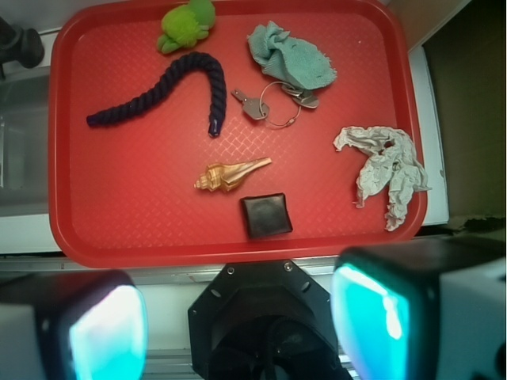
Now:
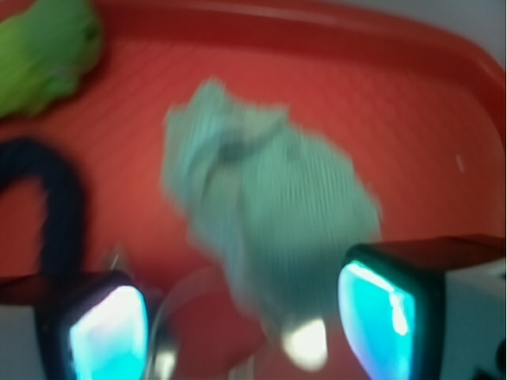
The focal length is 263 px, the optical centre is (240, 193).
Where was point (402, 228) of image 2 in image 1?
[341, 69]
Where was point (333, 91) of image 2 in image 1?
[304, 23]
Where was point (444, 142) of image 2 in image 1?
[353, 36]
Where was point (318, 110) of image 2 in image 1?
[300, 31]
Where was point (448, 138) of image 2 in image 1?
[355, 34]
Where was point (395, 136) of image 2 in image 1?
[332, 36]
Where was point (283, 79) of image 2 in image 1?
[284, 21]
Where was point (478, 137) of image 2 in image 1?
[370, 32]
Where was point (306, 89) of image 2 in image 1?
[293, 24]
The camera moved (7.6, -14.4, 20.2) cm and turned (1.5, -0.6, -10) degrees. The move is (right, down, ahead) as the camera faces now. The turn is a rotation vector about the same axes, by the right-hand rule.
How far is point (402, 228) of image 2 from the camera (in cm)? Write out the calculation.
Match in image 1: (341, 69)
Lens distortion: too large to triangulate
Estimated depth: about 13.0 cm
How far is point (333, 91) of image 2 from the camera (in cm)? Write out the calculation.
Match in image 1: (304, 23)
Lens distortion: too large to triangulate
Estimated depth: about 13.6 cm
